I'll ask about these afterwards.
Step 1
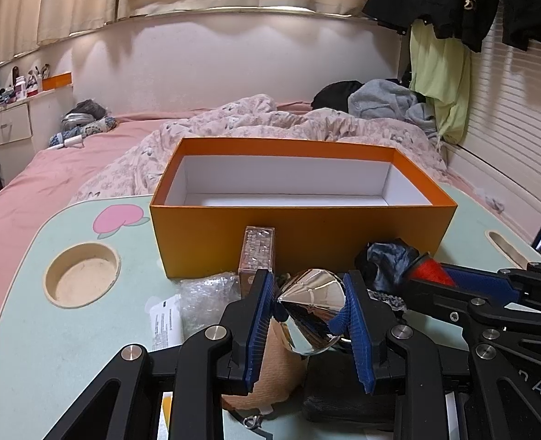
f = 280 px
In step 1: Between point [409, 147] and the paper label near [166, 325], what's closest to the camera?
the paper label near [166, 325]
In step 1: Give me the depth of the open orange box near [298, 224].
18.4 cm
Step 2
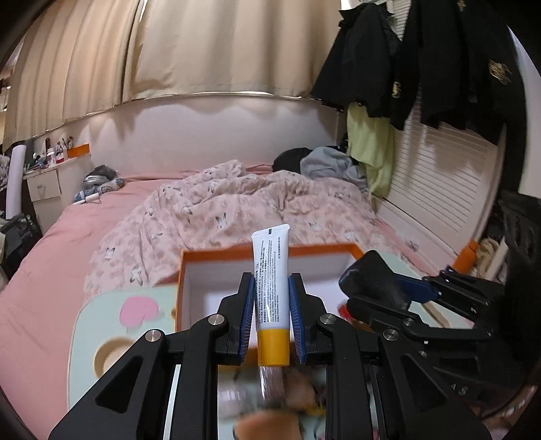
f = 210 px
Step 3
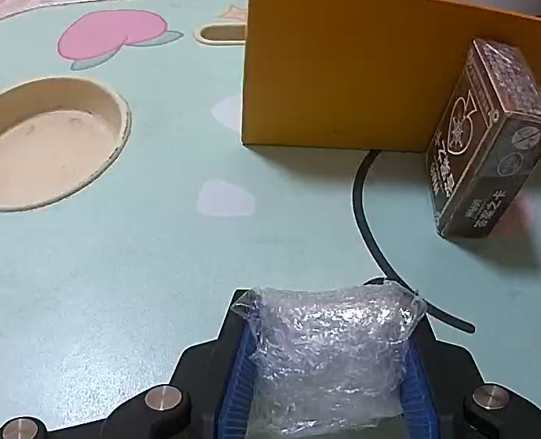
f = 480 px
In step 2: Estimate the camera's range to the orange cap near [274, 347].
9.3 cm
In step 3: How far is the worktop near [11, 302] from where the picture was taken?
12.7 cm
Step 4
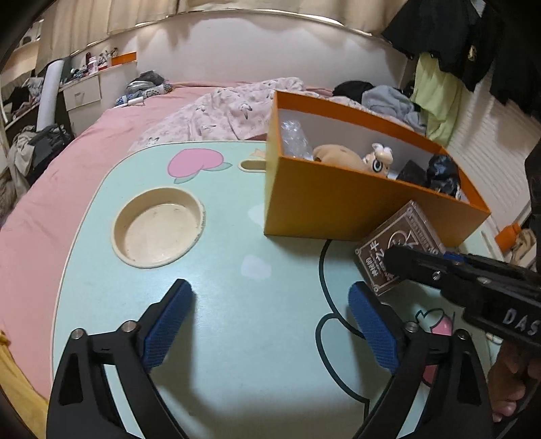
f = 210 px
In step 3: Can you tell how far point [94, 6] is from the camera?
24.3 cm
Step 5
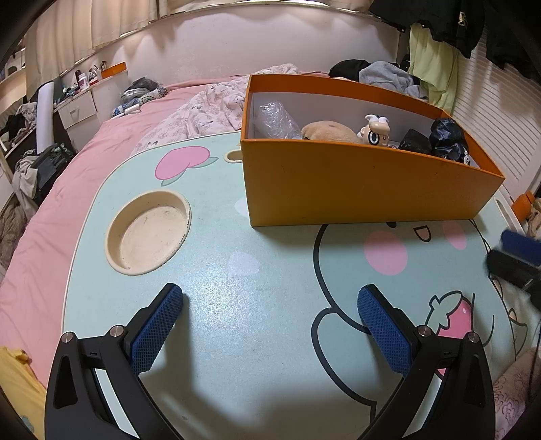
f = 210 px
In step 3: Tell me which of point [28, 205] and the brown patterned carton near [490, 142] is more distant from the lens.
point [28, 205]
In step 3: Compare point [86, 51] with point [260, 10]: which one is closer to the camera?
point [260, 10]
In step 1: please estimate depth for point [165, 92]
129.1 cm
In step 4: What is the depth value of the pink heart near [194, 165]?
18.5 cm
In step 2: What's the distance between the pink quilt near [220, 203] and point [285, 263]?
56.9 cm
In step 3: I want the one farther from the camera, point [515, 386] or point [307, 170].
point [307, 170]
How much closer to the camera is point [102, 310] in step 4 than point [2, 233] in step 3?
5.2 cm
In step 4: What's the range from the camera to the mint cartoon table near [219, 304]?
11.1 cm
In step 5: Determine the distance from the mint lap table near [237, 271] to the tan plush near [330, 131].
13.0 cm
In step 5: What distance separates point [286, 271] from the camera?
11.8 cm
